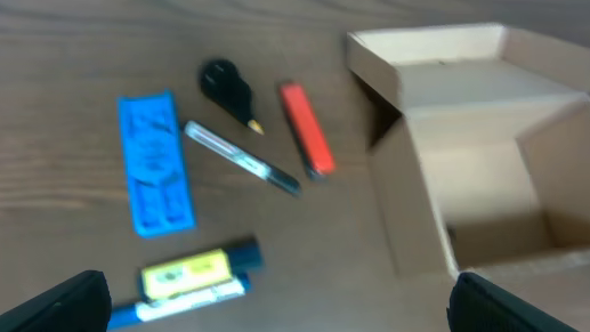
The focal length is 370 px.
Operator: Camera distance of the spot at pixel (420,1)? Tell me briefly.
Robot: The depth is 0.498m.
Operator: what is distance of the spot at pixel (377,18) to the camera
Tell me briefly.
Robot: I'd say 0.478m.
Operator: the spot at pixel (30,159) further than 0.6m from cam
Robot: no
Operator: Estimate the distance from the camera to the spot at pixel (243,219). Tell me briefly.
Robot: Close to 0.372m.
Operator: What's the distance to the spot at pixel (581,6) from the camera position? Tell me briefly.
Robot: Maybe 0.539m.
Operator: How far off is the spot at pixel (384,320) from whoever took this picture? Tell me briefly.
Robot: 0.363m or so.
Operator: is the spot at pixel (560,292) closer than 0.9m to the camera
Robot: yes
